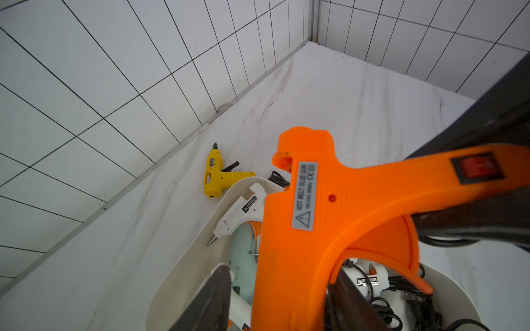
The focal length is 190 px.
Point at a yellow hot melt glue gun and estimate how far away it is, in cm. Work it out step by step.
Pixel: (223, 178)
Edge pixels: (206, 195), (230, 165)
Span in pixels = sqrt((230 - 206)**2 + (195 - 165)**2) = 38 px
Real span ~ 7.5 cm
Depth = focal length * real span / span in pixels = 190 * 7.5 / 38 = 37.5 cm
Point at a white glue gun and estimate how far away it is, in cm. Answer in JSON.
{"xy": [245, 210], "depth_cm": 29.1}
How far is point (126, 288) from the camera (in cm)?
32.4
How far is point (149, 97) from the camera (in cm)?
38.9
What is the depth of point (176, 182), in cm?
41.7
